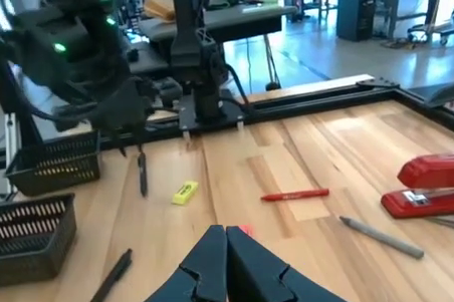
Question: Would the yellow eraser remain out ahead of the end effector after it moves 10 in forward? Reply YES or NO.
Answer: YES

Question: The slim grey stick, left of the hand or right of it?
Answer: right

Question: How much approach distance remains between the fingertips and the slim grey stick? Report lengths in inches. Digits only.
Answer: 7.1

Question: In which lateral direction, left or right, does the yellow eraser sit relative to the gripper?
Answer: left

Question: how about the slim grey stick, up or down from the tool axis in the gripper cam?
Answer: down

